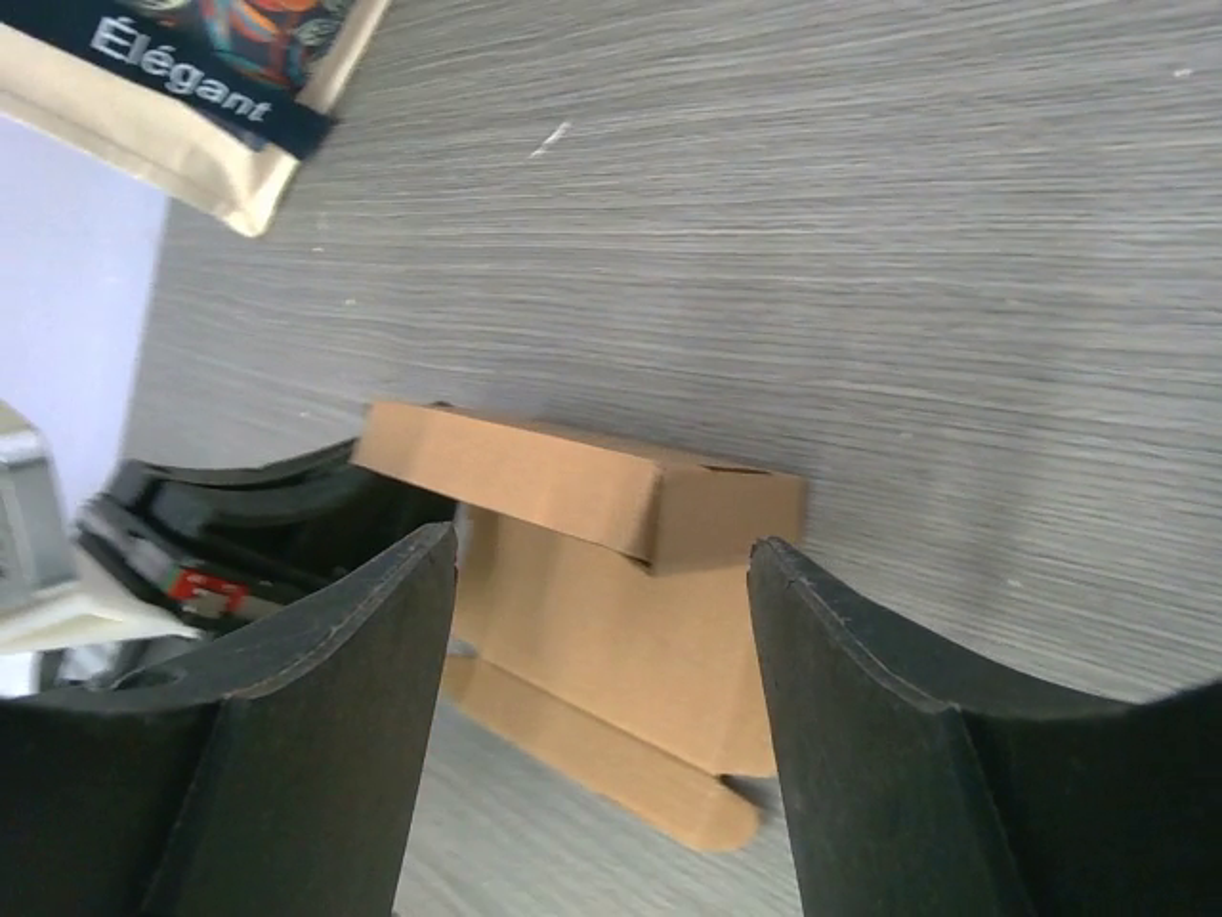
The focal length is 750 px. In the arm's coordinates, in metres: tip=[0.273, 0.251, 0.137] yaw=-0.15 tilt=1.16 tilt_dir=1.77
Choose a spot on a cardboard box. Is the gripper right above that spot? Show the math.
Cardboard box: at (604, 619)
Going straight down, the gripper lands at: (836, 562)
Offset right in the picture ≈ -0.095 m
Offset up in the picture ≈ -0.021 m
Picture right, in the arm's axes = (cos(yaw), sin(yaw)) = (cos(-0.15), sin(-0.15)) = (0.989, -0.149)
Picture up, in the arm's axes = (-sin(yaw), cos(yaw)) = (0.149, 0.989)
Move = offset right × picture right + offset up × picture up = -0.095 × (0.989, -0.149) + (-0.021) × (0.149, 0.989) = (-0.097, -0.007) m
New position = tip + move = (0.273, 0.251) + (-0.097, -0.007) = (0.176, 0.244) m
Distance to move = √((-0.097)² + (-0.007)²) = 0.097 m
Lined up (within 0.02 m)? 0.097 ≥ 0.02, so no
